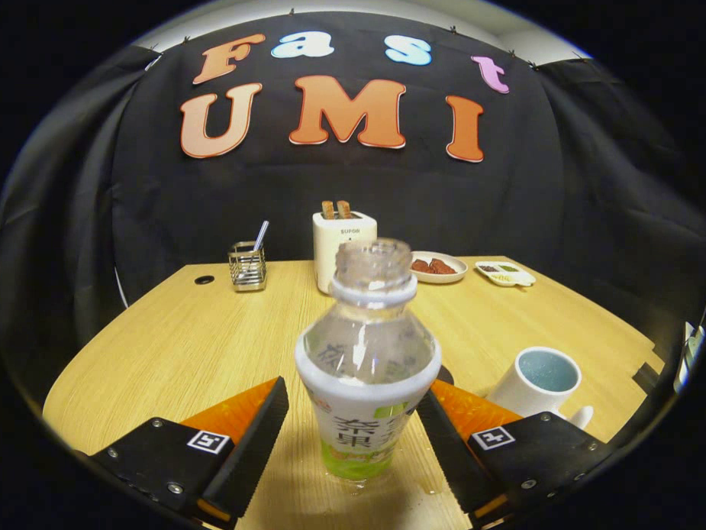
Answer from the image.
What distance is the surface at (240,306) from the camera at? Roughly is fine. 44 centimeters
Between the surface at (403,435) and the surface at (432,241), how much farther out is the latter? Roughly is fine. 63 centimeters
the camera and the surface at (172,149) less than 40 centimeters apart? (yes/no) No
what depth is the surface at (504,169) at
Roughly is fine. 80 centimeters
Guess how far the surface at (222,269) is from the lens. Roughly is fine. 62 centimeters
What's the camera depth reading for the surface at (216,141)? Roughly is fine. 59 centimeters
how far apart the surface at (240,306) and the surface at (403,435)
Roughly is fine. 38 centimeters
